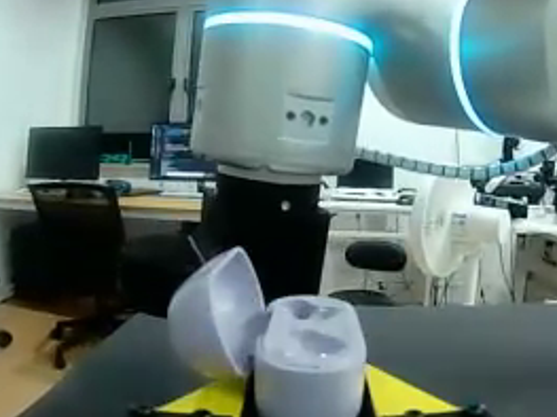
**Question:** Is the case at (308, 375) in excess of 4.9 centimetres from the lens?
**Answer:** yep

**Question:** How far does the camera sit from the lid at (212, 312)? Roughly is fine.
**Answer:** 10 centimetres

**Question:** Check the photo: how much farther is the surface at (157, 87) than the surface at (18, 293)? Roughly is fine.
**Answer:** 42 centimetres

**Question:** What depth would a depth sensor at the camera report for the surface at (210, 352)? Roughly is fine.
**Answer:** 10 centimetres

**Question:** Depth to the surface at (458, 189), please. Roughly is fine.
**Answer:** 122 centimetres

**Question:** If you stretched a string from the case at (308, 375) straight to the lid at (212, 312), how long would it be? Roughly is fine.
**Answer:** 3 centimetres

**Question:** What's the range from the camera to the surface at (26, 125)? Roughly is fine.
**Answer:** 266 centimetres

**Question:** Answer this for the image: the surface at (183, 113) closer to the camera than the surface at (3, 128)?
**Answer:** nope

